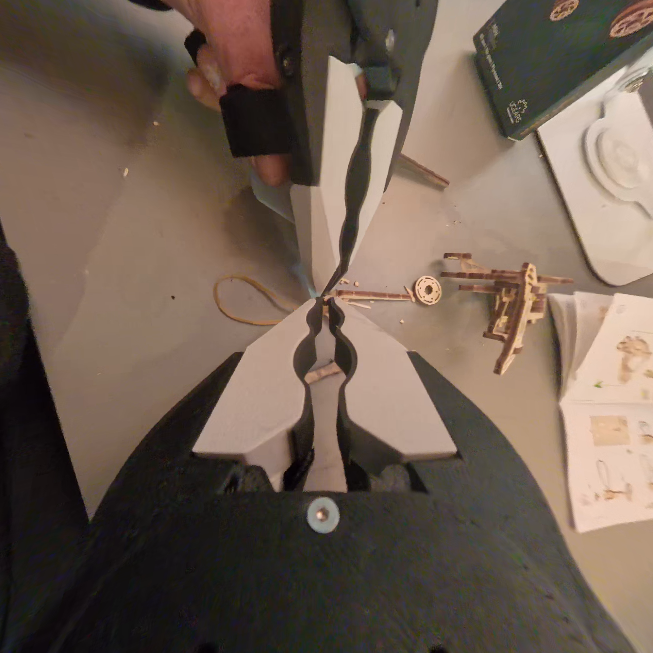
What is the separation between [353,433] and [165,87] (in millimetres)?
225

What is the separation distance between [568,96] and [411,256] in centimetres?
16.2

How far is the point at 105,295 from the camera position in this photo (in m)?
0.14

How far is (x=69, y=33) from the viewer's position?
0.16 metres

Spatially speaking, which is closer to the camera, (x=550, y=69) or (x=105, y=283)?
(x=105, y=283)

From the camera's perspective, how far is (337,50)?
0.10 metres

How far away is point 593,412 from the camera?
214 mm

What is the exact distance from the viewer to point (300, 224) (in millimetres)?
130

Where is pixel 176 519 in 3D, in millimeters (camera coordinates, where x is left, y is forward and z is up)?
(27, 49, -34)

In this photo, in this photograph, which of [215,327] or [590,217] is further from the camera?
[590,217]

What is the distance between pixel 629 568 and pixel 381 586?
1.002 ft

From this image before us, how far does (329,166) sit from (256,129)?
0.03 metres

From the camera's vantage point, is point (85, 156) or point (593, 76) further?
point (593, 76)

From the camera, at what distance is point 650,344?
0.20 metres

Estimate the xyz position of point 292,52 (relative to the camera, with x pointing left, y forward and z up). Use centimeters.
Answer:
(1.1, 8.9, 8.9)

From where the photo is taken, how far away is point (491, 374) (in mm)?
199

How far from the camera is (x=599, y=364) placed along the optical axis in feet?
0.66
